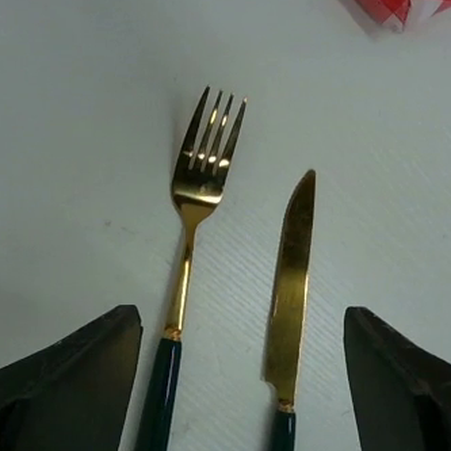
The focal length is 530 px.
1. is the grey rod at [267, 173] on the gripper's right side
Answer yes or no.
There isn't a grey rod in this view.
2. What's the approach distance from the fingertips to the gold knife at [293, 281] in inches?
2.8 in.
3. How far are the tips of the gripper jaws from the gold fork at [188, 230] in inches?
3.8 in.
